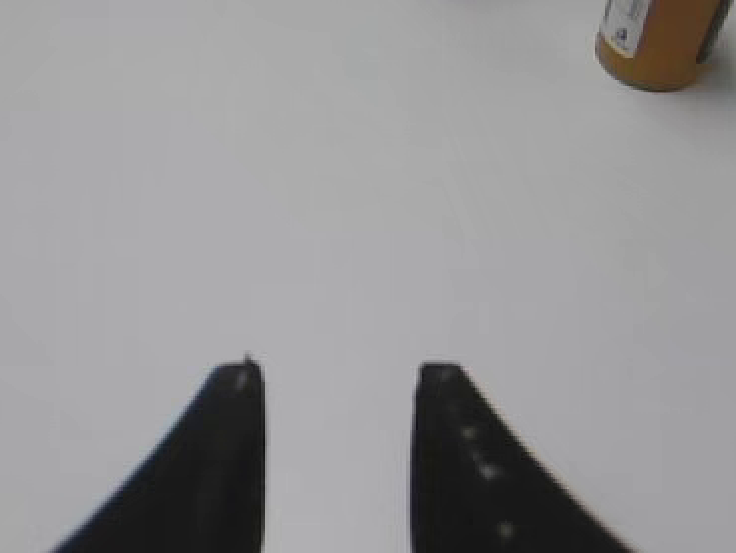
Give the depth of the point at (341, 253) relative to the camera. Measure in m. 0.416 meters
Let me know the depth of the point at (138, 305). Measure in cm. 40.2 centimeters
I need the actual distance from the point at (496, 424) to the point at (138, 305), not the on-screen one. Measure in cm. 31.7 centimeters
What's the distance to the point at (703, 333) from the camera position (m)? 0.395 meters
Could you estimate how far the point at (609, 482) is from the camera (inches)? 14.2 inches
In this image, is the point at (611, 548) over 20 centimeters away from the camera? nope
